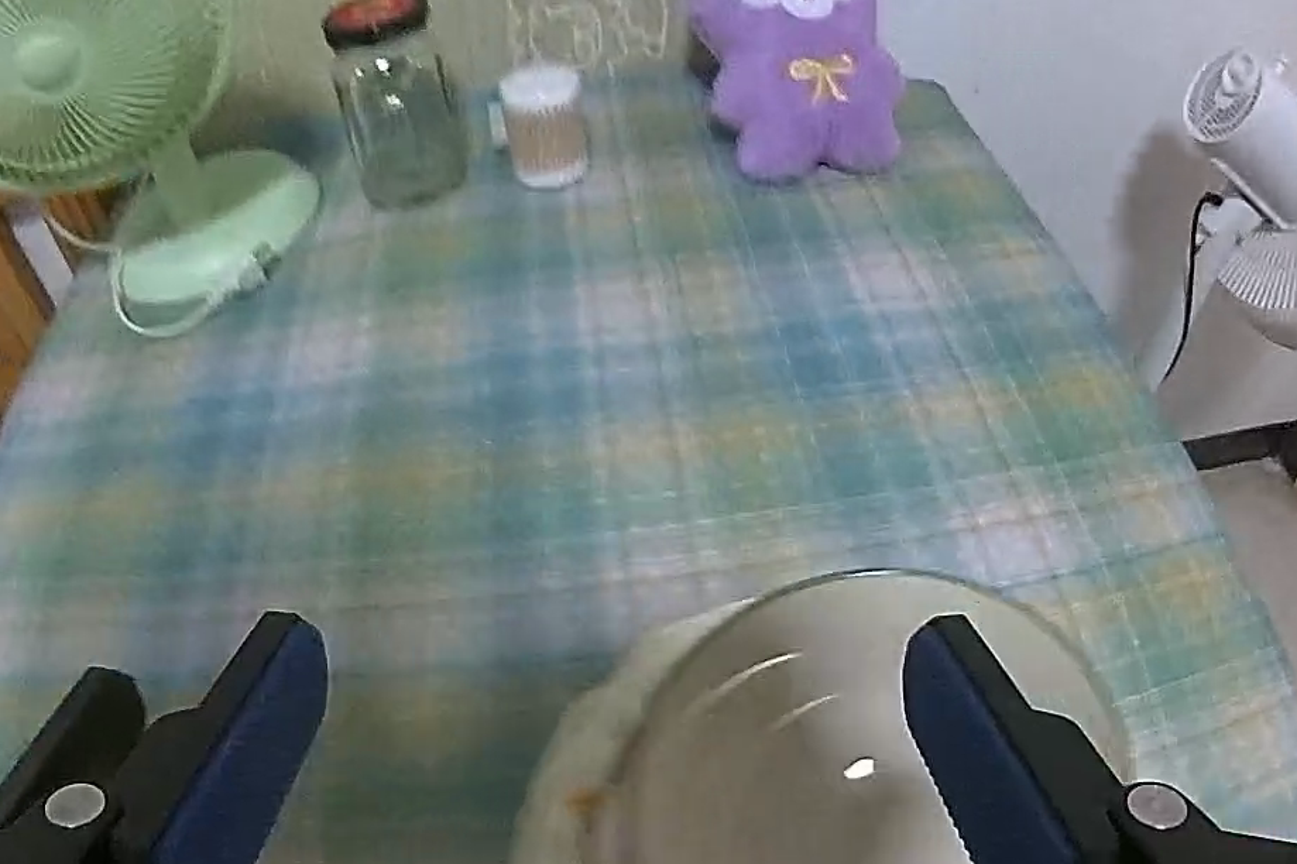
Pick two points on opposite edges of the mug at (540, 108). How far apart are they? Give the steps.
True size ≈ 8.6 cm
Edges: (536, 64), (548, 188)
Size in pixels = sqrt((548 - 536)^2 + (188 - 64)^2) = 125 px
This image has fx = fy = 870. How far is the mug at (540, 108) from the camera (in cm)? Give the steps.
Distance from the camera = focal length * true size / size in pixels = 870 * 8.6 / 125 = 59.9 cm
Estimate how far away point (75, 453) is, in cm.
45.4
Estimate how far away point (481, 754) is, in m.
0.33
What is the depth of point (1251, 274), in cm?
62.6
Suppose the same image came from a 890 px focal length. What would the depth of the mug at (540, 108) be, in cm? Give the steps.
Distance from the camera = focal length * true size / size in pixels = 890 * 8.6 / 125 = 61.2 cm
